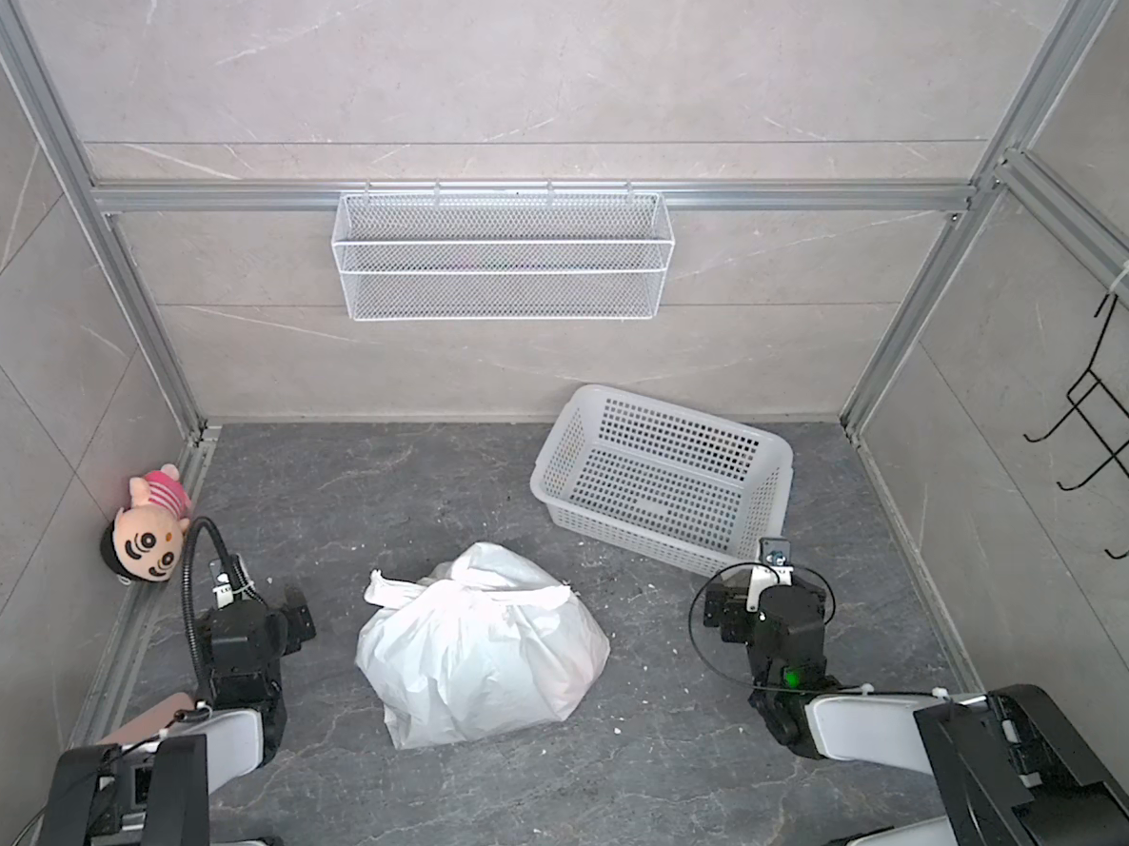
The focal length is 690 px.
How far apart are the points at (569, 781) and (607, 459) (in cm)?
53.1
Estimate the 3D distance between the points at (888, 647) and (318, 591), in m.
0.808
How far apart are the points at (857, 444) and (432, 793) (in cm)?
97.2
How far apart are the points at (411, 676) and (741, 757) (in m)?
0.439
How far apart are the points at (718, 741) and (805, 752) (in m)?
0.209
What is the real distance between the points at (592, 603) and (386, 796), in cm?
38.0
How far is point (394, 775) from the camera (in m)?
0.855
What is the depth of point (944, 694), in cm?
53.2
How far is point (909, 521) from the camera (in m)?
1.141
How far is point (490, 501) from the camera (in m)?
1.128
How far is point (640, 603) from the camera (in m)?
1.006
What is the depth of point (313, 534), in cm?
108.2
